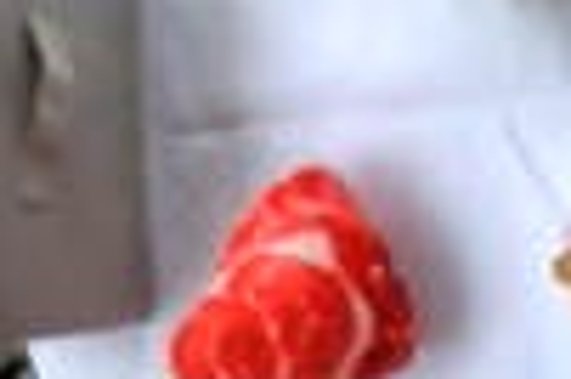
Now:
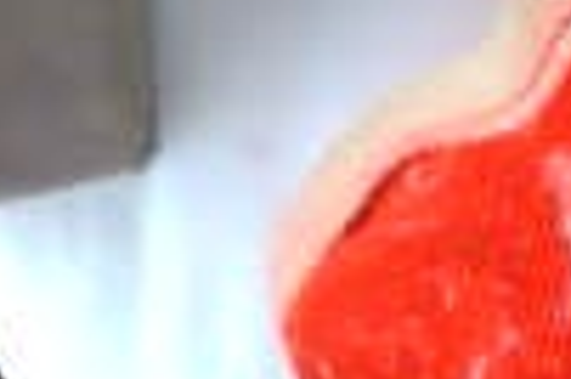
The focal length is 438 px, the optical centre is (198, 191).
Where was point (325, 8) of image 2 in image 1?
[166, 235]
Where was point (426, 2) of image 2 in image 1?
[189, 237]
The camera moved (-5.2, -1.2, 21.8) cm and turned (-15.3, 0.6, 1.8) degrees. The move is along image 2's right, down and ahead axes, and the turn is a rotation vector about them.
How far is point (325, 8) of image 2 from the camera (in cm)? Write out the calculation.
Match in image 1: (166, 235)
Lens distortion: too large to triangulate
Depth by eye ≈ 8.5 cm
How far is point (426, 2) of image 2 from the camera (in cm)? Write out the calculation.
Match in image 1: (189, 237)
Lens distortion: too large to triangulate
Depth by eye ≈ 7.3 cm
